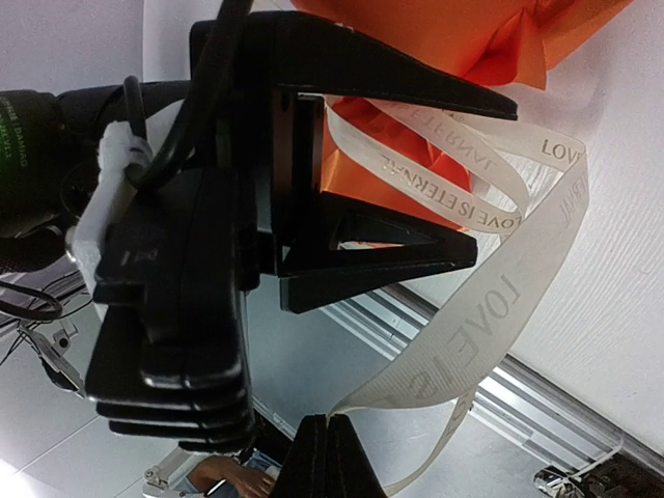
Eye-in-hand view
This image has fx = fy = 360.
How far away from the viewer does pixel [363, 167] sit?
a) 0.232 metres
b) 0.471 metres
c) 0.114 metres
a
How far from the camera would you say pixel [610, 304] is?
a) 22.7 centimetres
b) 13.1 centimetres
a
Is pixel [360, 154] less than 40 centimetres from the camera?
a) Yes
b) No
a
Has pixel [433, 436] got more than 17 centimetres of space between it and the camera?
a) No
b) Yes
b
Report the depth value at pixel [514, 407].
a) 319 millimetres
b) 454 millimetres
a
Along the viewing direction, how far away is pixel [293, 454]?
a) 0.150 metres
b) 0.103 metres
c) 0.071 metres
c
